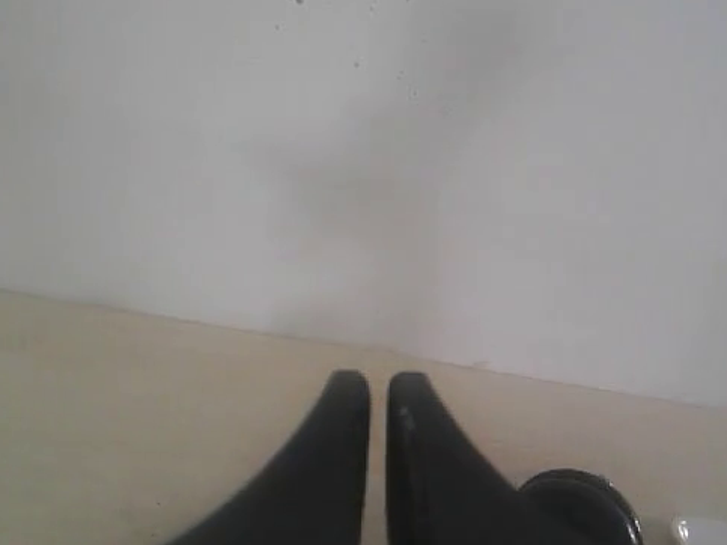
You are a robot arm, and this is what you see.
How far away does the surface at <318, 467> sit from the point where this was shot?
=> 9.1 cm.
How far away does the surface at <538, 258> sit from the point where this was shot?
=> 77.7 cm.
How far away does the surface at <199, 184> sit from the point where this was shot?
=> 69.5 cm.
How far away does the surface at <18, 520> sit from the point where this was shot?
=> 46.3 cm.
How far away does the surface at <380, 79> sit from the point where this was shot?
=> 67.7 cm.
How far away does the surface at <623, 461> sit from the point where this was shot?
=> 71.9 cm.
